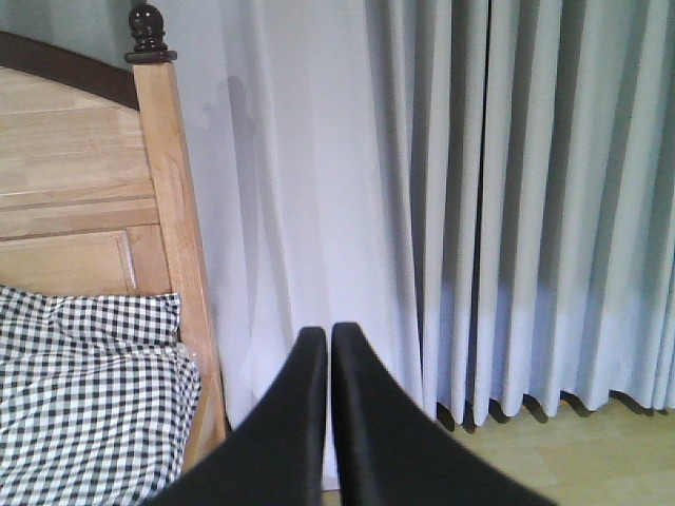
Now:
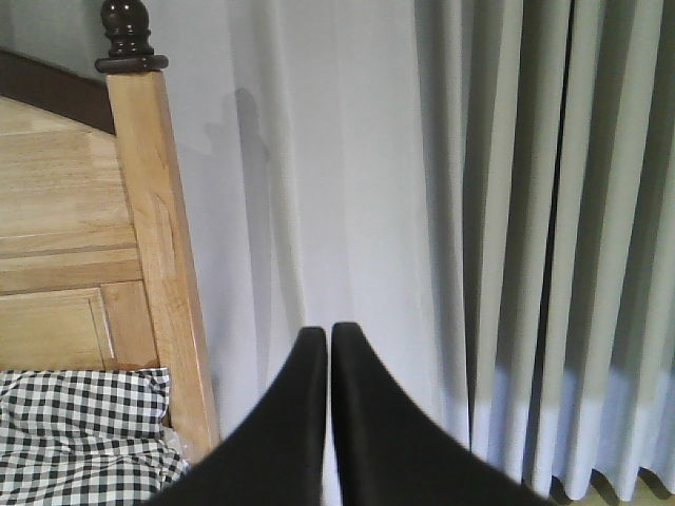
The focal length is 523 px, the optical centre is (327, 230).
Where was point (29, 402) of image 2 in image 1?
[72, 317]
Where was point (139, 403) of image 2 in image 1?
[157, 319]
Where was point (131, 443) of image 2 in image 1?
[152, 347]
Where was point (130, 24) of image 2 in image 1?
[149, 26]
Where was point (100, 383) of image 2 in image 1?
[126, 304]
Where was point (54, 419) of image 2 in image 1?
[92, 329]
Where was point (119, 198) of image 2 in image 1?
[141, 159]
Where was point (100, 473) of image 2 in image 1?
[133, 361]
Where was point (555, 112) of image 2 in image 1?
[479, 95]
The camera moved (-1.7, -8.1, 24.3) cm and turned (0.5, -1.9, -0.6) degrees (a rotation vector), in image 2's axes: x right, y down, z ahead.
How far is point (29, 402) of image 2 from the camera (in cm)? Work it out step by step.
Match in image 1: (72, 317)
Lens distortion: small
With the camera's turn undone = (72, 317) rotated by (-0.5, 1.9, 0.6) degrees = (92, 318)
Disparity in y = 318 - 402 = -84 px
Pixels from centre = 318 - 230 = 88 px
Depth = (focal length * move down - pixels from centre * move ahead) / disparity = (523 * (-8.1) - 88 * 24.3) / (-84) = (-4236.3 - 2138.4) / (-84) = -6374.7 / (-84) = 75.9 cm
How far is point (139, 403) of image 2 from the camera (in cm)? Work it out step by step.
Match in image 1: (157, 319)
Lens distortion: small
With the camera's turn undone = (157, 319) rotated by (-0.5, 1.9, 0.6) degrees = (175, 321)
Disparity in y = 321 - 403 = -82 px
Pixels from centre = 321 - 230 = 91 px
Depth = (focal length * move down - pixels from centre * move ahead) / disparity = (523 * (-8.1) - 91 * 24.3) / (-82) = (-4236.3 - 2211.3) / (-82) = -6447.6 / (-82) = 78.6 cm
